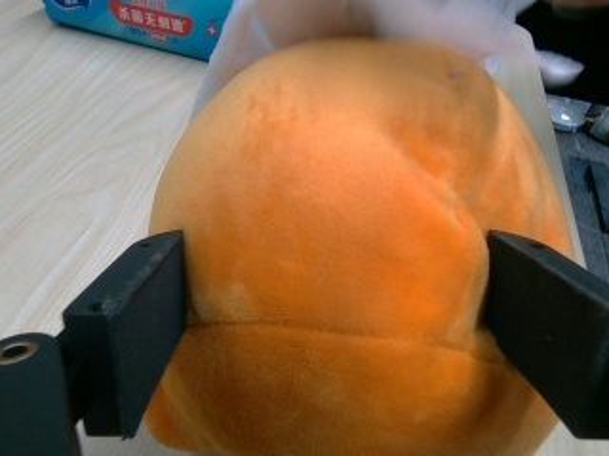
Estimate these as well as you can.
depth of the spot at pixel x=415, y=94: 94 millimeters
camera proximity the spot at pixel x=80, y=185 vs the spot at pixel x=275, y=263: the spot at pixel x=275, y=263
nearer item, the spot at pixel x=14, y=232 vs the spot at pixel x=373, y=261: the spot at pixel x=373, y=261
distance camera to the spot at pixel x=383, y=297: 78 millimeters
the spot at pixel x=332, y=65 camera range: 99 millimeters
